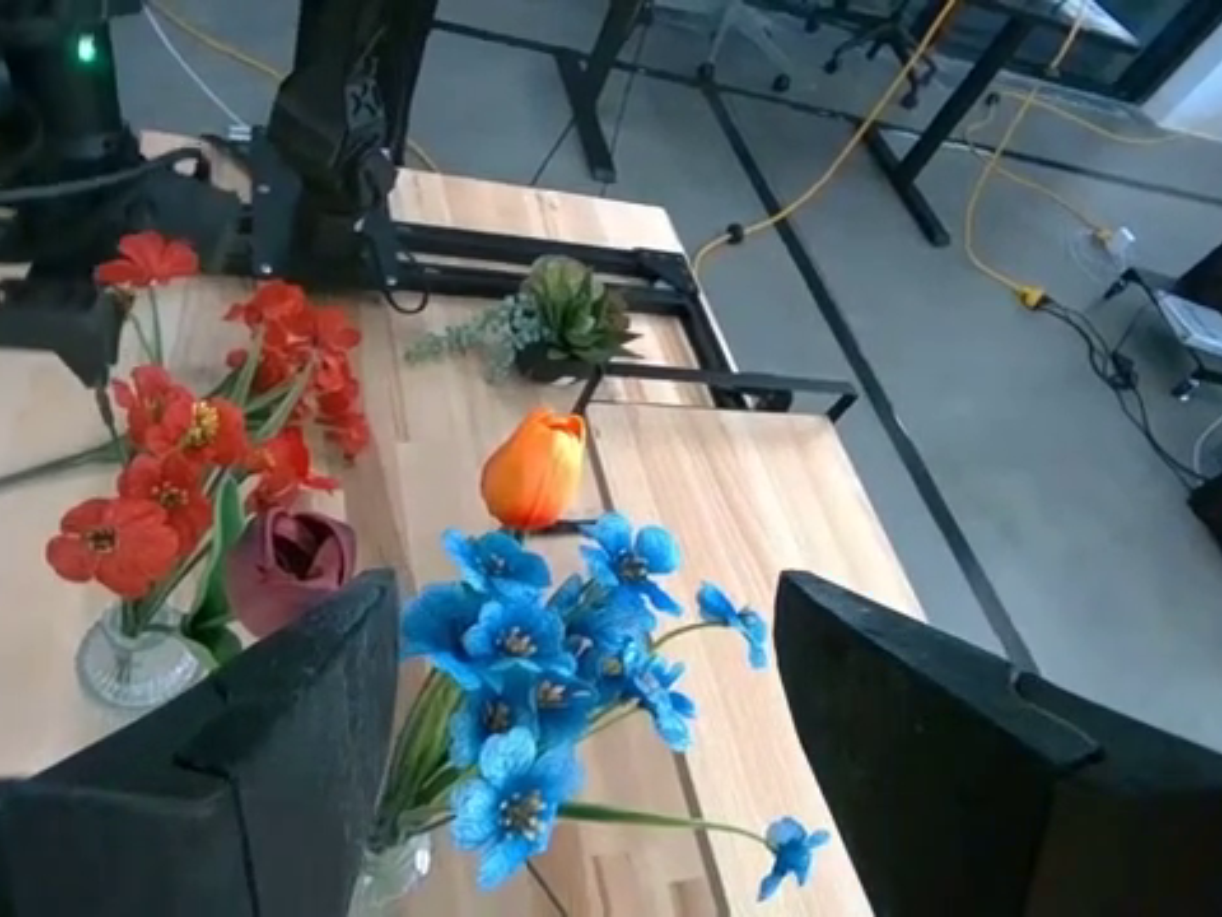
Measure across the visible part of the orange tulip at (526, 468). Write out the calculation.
Physical span ≈ 3.2 cm
Endpoints: (490, 460), (579, 480)
Span in the image = sqrt((579 - 490)^2 + (480 - 460)^2) = 91 px
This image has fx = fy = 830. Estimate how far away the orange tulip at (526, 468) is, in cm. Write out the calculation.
Distance = focal length * physical span / span in the image = 830 * 3.2 / 91 = 29.2 cm
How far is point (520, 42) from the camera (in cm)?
297.2
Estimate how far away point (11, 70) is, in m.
0.357
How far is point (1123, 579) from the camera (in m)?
2.228
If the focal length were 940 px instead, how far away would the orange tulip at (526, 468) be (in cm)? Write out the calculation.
Distance = focal length * physical span / span in the image = 940 * 3.2 / 91 = 33.1 cm
